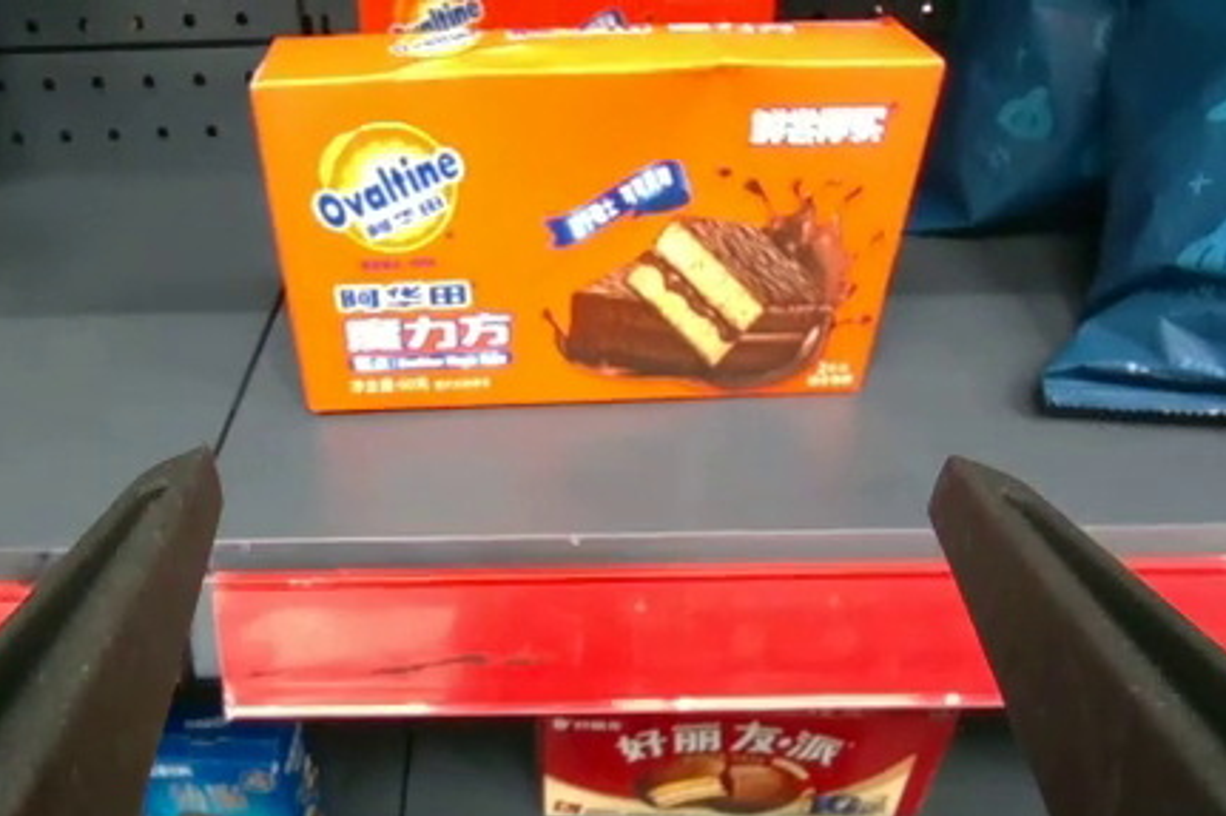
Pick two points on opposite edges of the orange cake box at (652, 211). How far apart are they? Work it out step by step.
Real size ≈ 17.8 cm
Edges: (275, 225), (909, 202)
Apparent size = √((909 − 275)² + (225 − 202)²) = 634 px
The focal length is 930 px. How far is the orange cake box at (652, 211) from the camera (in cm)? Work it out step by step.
Depth = focal length × real size ÷ apparent size = 930 × 17.8 ÷ 634 = 26.1 cm
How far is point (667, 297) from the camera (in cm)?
27.6
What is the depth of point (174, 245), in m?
0.41
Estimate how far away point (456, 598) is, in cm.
25.0
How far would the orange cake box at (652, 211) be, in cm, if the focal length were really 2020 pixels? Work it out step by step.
Depth = focal length × real size ÷ apparent size = 2020 × 17.8 ÷ 634 = 56.7 cm
